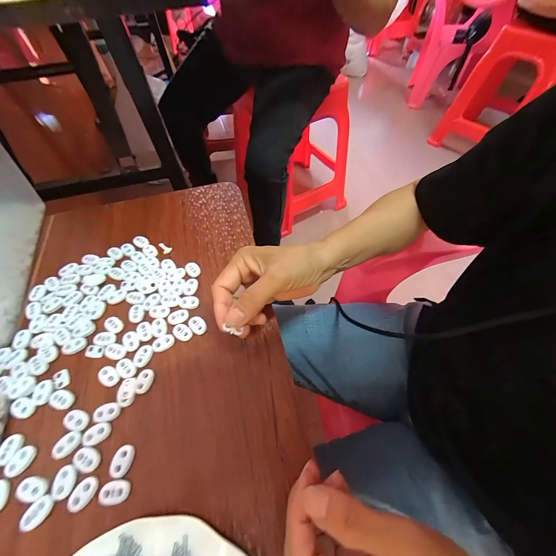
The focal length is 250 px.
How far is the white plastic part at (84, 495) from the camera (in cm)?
20.4
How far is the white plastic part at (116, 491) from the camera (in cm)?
20.4
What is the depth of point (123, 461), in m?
0.21
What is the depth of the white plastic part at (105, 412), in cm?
23.6
